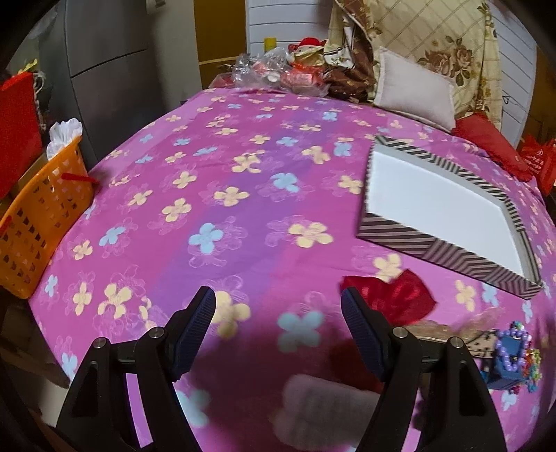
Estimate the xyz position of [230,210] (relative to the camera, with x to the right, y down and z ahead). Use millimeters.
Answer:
(-56, -27, 247)

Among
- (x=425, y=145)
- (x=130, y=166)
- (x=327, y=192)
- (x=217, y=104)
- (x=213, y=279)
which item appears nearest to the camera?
(x=213, y=279)

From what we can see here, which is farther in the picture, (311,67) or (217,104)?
(311,67)

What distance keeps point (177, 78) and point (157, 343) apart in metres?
1.651

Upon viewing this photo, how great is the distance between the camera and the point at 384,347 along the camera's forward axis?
0.206 ft

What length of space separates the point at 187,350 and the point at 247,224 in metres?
0.168

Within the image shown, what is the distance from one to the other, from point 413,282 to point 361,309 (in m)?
0.102

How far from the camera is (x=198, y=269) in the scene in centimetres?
19.5

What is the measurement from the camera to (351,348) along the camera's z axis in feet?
0.480

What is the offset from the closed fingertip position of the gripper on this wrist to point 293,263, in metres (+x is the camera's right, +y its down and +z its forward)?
(0.014, -0.007, 0.069)

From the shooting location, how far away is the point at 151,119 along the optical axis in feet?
3.250

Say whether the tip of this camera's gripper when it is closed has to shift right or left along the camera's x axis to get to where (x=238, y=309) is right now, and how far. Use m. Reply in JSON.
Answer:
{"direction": "left", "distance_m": 0.033}

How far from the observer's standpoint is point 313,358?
143 mm

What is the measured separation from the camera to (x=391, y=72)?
65.5 cm

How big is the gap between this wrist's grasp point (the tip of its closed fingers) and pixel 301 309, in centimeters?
5.2

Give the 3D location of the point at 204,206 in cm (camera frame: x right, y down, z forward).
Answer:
(-9.2, -3.5, 25.4)

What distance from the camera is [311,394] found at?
0.097 metres

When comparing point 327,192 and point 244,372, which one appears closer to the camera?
point 244,372

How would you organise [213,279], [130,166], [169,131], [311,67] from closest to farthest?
[213,279] < [130,166] < [169,131] < [311,67]

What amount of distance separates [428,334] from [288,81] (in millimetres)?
902

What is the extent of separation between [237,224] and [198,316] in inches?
5.80

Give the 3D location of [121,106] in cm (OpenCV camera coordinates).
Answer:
(-83.0, -67.5, 74.8)

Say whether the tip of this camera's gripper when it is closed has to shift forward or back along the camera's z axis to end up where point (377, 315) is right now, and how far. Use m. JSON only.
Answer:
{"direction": "back", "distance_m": 0.051}

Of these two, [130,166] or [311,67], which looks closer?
[130,166]

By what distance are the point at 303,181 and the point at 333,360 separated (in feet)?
0.724

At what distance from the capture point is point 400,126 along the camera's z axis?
0.465m

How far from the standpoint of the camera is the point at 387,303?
5.86 inches
